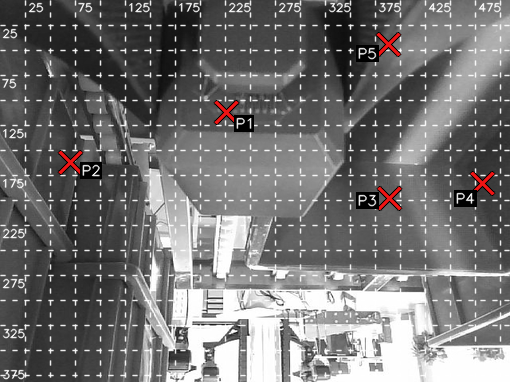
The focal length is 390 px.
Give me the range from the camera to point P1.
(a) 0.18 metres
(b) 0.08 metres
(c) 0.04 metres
(b)
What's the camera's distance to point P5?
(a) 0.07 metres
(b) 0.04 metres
(a)
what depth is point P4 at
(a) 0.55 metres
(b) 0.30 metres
(a)
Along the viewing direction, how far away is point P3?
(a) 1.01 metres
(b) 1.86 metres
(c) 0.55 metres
(c)
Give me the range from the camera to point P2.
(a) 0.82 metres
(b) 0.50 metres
(b)
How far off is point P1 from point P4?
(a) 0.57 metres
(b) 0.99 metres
(a)
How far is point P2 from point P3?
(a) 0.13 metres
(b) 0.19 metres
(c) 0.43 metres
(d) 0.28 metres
(c)
